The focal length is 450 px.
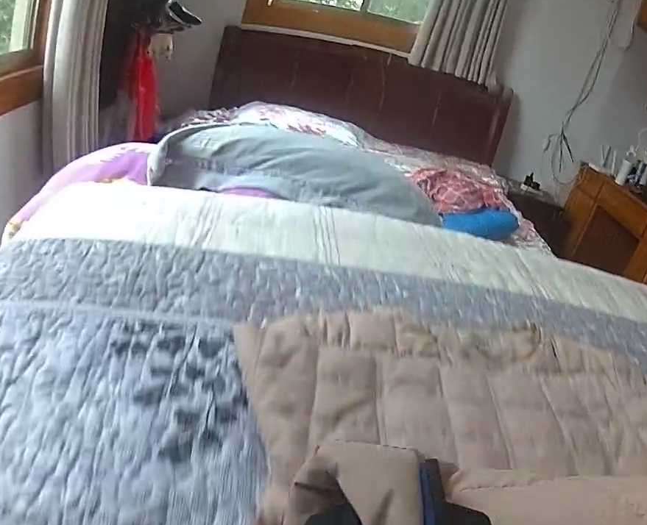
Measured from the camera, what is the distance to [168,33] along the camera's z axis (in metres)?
1.99

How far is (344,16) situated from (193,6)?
905 mm

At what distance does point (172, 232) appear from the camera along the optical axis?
0.60 metres

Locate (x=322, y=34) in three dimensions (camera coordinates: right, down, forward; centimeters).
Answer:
(-5.7, -141.2, 253.8)

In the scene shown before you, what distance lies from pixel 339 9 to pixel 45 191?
223.7 centimetres

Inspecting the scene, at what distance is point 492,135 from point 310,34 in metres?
1.33

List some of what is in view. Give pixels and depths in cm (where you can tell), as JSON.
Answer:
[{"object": "tan quilted garment", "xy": [469, 401]}, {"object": "dark headboard", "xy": [358, 85], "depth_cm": 262.6}, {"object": "grey pillow", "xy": [285, 166], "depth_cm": 101.0}, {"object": "desk", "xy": [623, 210], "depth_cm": 242.0}]

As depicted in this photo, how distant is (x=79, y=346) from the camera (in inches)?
14.79

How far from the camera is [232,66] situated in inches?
98.65

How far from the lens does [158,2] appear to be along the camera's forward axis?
177.2 centimetres

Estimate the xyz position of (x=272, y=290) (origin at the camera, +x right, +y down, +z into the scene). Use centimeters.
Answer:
(-5.7, 3.1, 50.9)

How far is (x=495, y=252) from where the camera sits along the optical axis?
74.8cm

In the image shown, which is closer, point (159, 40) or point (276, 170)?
point (276, 170)

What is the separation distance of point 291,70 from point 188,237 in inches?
89.08

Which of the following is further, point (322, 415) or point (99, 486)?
point (322, 415)

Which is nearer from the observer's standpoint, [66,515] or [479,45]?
[66,515]

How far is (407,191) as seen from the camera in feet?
3.47

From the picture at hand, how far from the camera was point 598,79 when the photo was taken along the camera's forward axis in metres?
2.63
